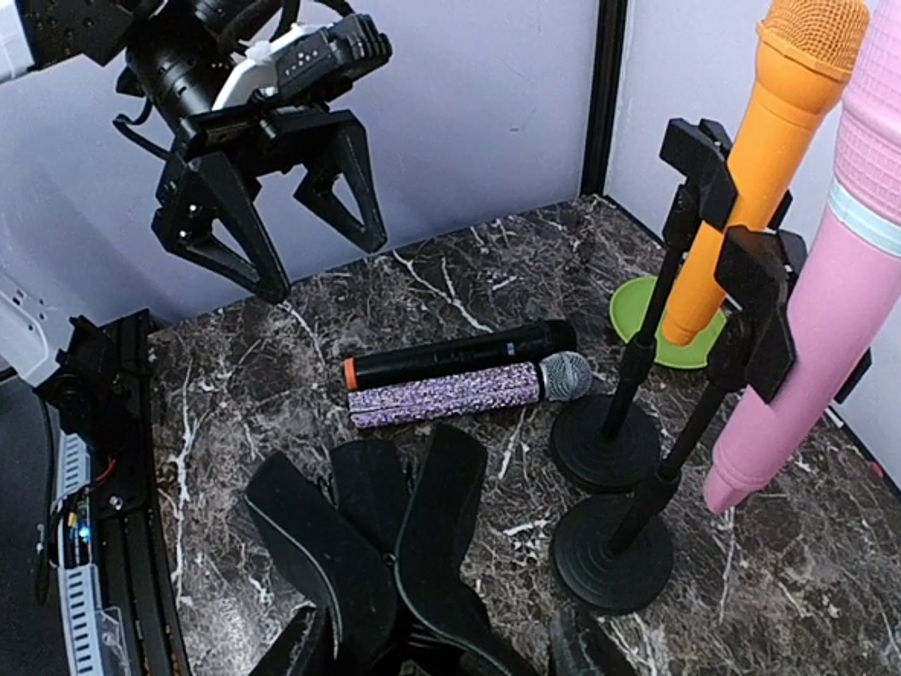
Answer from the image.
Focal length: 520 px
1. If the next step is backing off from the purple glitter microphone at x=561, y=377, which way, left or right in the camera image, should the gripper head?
Left.
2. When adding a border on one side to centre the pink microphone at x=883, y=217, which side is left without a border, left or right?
Left.
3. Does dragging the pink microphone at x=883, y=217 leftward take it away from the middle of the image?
No.
